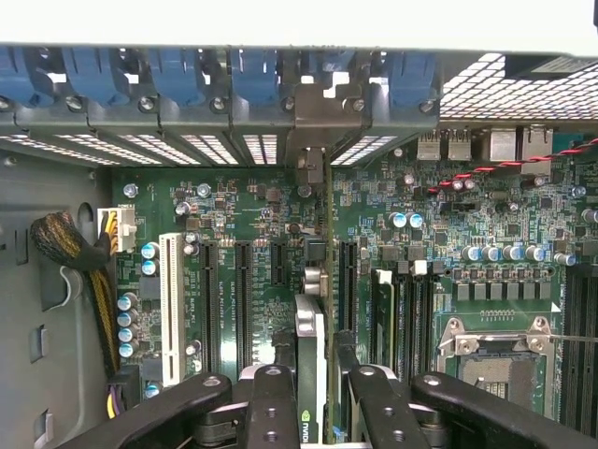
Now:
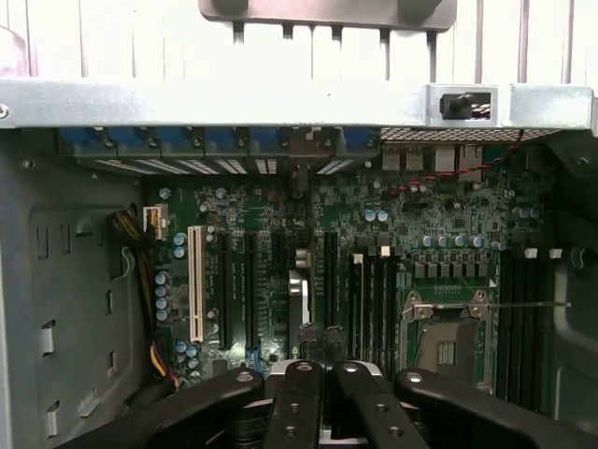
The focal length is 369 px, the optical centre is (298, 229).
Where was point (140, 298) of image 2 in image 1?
[98, 328]
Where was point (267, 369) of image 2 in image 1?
hidden
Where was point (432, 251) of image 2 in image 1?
[478, 266]
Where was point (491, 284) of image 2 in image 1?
[554, 309]
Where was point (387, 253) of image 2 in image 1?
[423, 270]
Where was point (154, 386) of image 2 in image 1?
out of view
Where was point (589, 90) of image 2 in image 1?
out of view
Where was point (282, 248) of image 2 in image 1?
[285, 262]
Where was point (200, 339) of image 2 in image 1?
[176, 381]
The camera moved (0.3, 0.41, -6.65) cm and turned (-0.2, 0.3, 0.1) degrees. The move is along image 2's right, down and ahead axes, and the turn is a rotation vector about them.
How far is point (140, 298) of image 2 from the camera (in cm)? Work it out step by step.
Match in image 1: (98, 328)
Lens distortion: small
Without the rotation = (98, 328) rotated by (0.2, -0.3, -0.1) degrees = (96, 327)
Shift in x = 96 − 140 = -44 px
Pixels from centre = 96 − 298 = -202 px
Depth = (focal length × move right − pixels from centre × move ahead) ÷ shift = (369 × 0.3 − (-202) × (-6.65)) ÷ (-44) = (110.7 − 1343.3) ÷ (-44) = -1232.6 ÷ (-44) = 28.0 cm
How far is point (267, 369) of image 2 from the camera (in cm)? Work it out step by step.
Match in image 1: hidden, so can't triangulate
Depth by eye ≈ 28.8 cm
